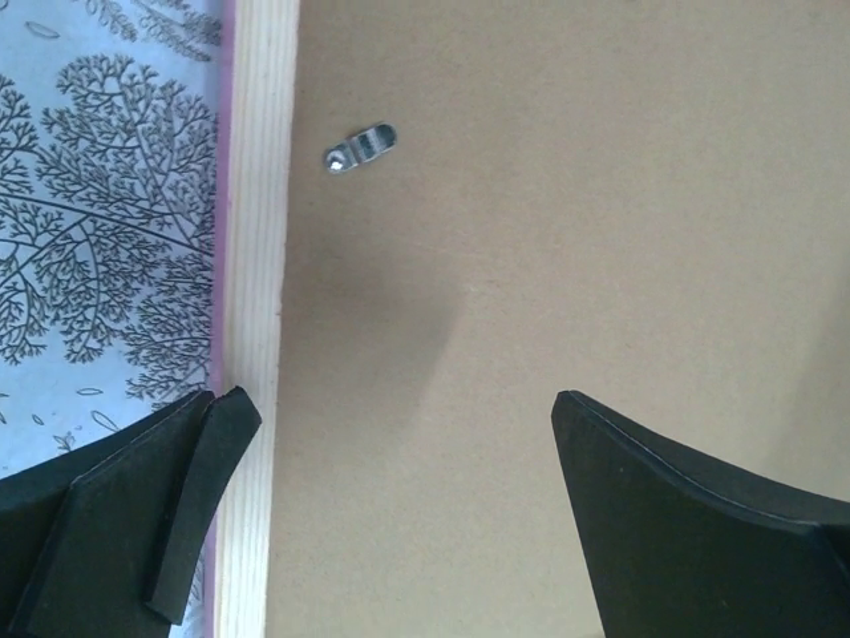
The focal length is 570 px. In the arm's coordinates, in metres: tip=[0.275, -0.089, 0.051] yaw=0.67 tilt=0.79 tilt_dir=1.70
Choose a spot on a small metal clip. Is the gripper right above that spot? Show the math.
Small metal clip: pixel (355, 152)
Spot straight below the gripper: (337, 360)
Gap right in the image: about 0.006 m
Gap up in the image: about 0.064 m
Image right, in the arm's axes = (cos(yaw), sin(yaw)) = (cos(0.67), sin(0.67)) = (0.784, 0.621)
Image up, in the arm's axes = (-sin(yaw), cos(yaw)) = (-0.621, 0.784)
Move = gap right * image right + gap up * image up = 0.006 * (0.784, 0.621) + 0.064 * (-0.621, 0.784) = (-0.035, 0.054) m
Target = tip + move = (0.275, -0.089) + (-0.035, 0.054) = (0.240, -0.035) m
Distance to move = sqrt((-0.035)^2 + 0.054^2) = 0.064 m
Lined up (within 0.02 m)? 0.064 >= 0.02, so no
